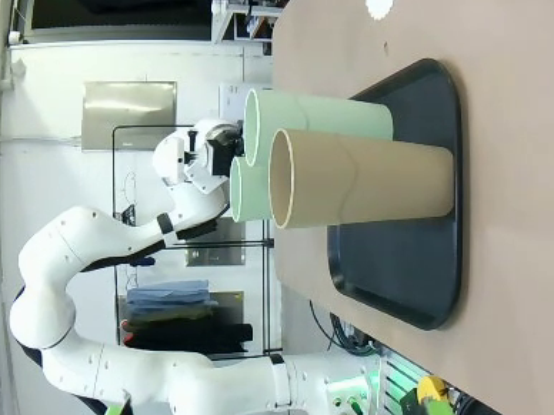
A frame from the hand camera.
Prompt: What depth would a depth sensor at the camera report for point column 421, row 200, in cm?
Response: 44.3 centimetres

Prompt: Depth check: is point column 93, row 188 in front of point column 336, row 238 from the camera's point of view?
Response: no

Prompt: distance camera point column 333, row 375
Measure in cm.
Response: 94.7 centimetres

Prompt: How far from the camera would you say point column 67, row 26 is, in cm?
Response: 457.6 centimetres

Prompt: Distance from camera: which is greater, point column 32, row 208 or point column 369, row 87?
Response: point column 32, row 208

